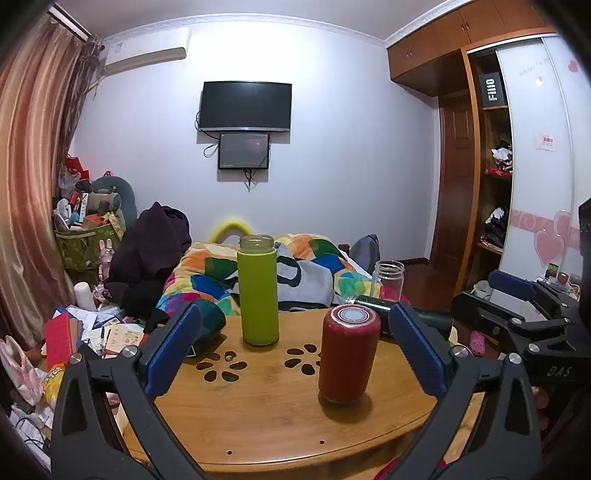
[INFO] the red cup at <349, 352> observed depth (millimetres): 196
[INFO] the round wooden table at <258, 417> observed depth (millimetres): 204
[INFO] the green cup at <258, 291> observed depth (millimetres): 335
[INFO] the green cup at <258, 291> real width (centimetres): 6.0
